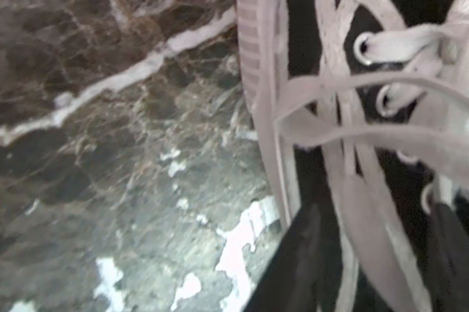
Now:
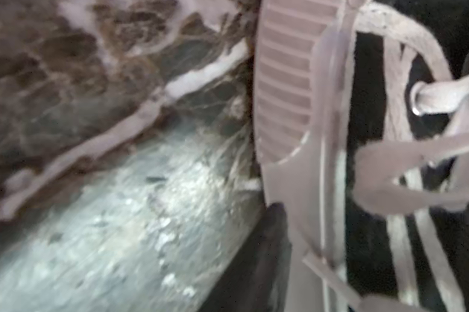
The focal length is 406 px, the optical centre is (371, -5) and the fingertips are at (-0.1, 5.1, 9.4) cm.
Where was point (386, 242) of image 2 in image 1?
[325, 177]
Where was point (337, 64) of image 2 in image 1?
[274, 13]
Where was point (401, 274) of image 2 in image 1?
[345, 212]
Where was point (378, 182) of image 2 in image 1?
[287, 110]
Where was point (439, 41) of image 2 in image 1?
out of view
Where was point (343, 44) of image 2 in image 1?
out of view
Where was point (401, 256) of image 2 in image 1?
[347, 196]
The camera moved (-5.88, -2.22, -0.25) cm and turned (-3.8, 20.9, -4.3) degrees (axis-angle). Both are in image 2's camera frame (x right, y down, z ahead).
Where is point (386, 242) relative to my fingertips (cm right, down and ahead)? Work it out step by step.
Match in image 1: (325, 177)
Lens distortion: small
Corrected for the turn = (325, 177) rotated by (3.8, -20.9, 4.3) degrees = (150, 155)
Parallax in x = 150 - 386 = -236 px
Pixels from centre = 150 - 371 = -221 px
Depth = (focal length * move right - pixels from centre * move ahead) / parallax = (406 * (-5.88) - (-221) * (-0.25)) / (-236) = (-2387.28 - 55.25) / (-236) = -2442.53 / (-236) = 10.3 cm
Right of the camera ~ 0.4 cm
Down from the camera ~ 5.8 cm
Offset = (right, down, depth) - fingertips = (0.4, 5.8, 10.3) - (-0.1, 5.1, 9.4) = (0.5, 0.7, 0.9) cm
If I closed now, would that point be between the fingertips? maybe
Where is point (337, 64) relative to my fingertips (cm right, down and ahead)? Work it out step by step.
Match in image 1: (274, 13)
Lens distortion: small
Corrected for the turn = (274, 13) rotated by (3.8, -20.9, 4.3) degrees = (94, -28)
Parallax in x = 94 - 337 = -243 px
Pixels from centre = 94 - 371 = -277 px
Depth = (focal length * move right - pixels from centre * move ahead) / parallax = (406 * (-5.88) - (-277) * (-0.25)) / (-243) = (-2387.28 - 69.25) / (-243) = -2456.53 / (-243) = 10.1 cm
Right of the camera = (x - centre x) * depth / focal length = (337 - 371) * 10.1 / 406 = -0.8 cm
Down from the camera = (y - centre y) * depth / focal length = (64 - (-5)) * 10.1 / 406 = 1.7 cm
Offset = (right, down, depth) - fingertips = (-0.8, 1.7, 10.1) - (-0.1, 5.1, 9.4) = (-0.7, -3.4, 0.7) cm
If I closed now, would that point be between the fingertips? no
